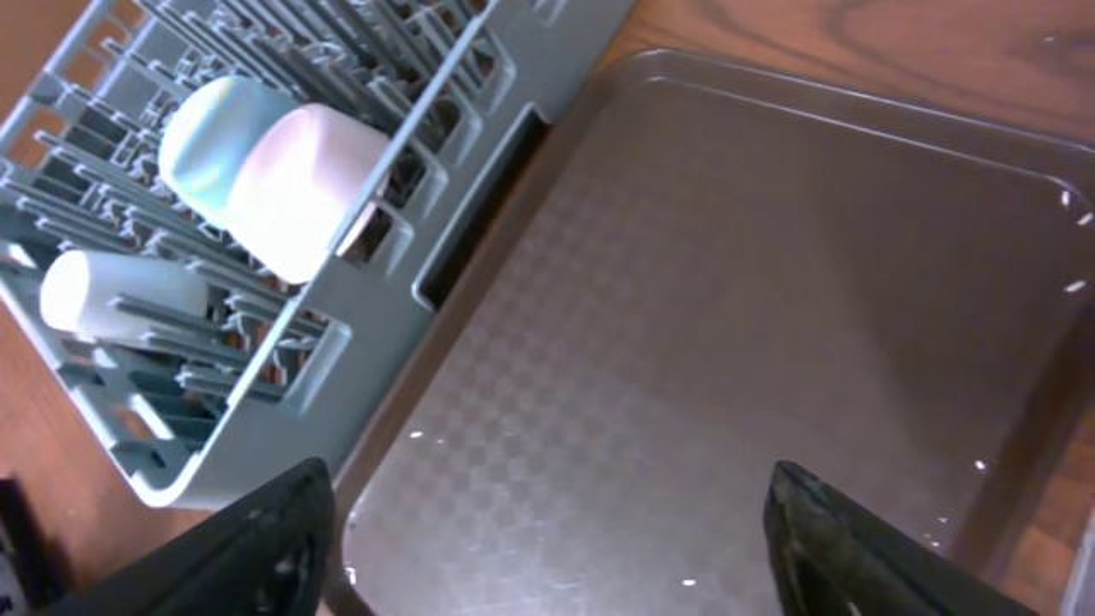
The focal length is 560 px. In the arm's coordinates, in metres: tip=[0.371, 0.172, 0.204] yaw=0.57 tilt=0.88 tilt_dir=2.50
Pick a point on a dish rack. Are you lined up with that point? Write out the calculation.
Dish rack: pixel (245, 390)
Spot straight below the gripper: (708, 520)
Gap right in the image: about -0.217 m
Gap up in the image: about 0.060 m
Image right, in the arm's axes = (cos(yaw), sin(yaw)) = (cos(0.57), sin(0.57)) = (0.842, 0.540)
Image up, in the arm's axes = (-sin(yaw), cos(yaw)) = (-0.540, 0.842)
Move = gap right * image right + gap up * image up = -0.217 * (0.842, 0.540) + 0.060 * (-0.540, 0.842) = (-0.215, -0.067) m
New position = tip + move = (0.371, 0.172) + (-0.215, -0.067) = (0.156, 0.105) m
Length of the move = sqrt((-0.215)^2 + (-0.067)^2) = 0.225 m
Lined up (within 0.02 m)? 0.225 >= 0.02, so no
